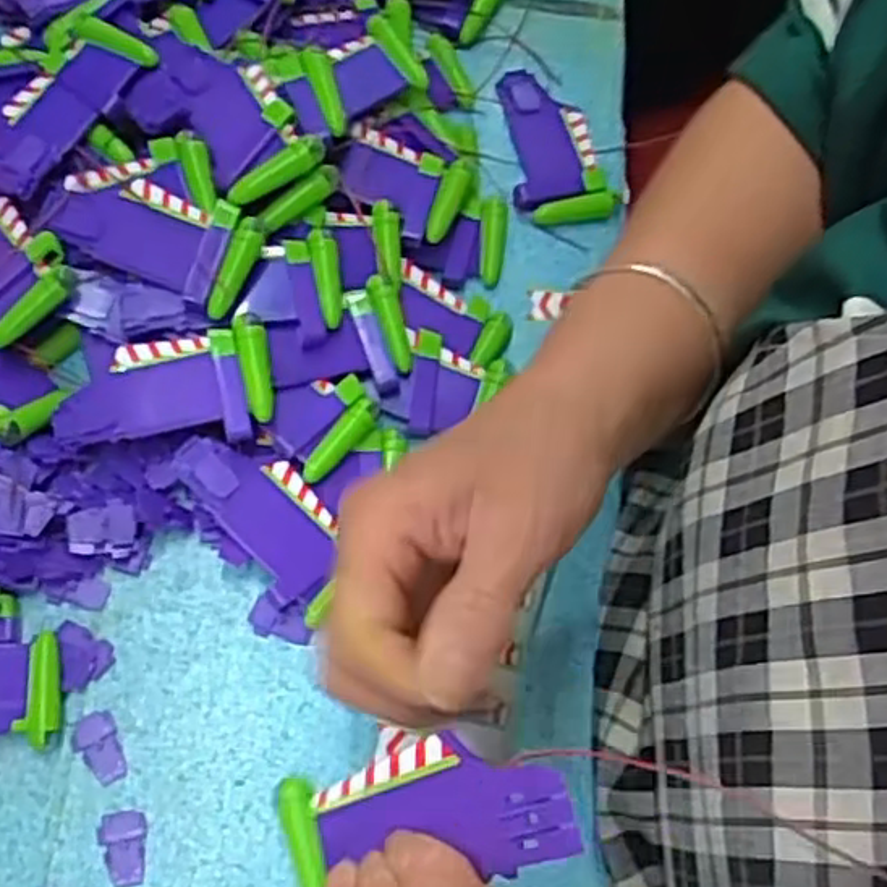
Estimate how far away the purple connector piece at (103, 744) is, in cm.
38.2
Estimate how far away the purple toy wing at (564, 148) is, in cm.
49.2
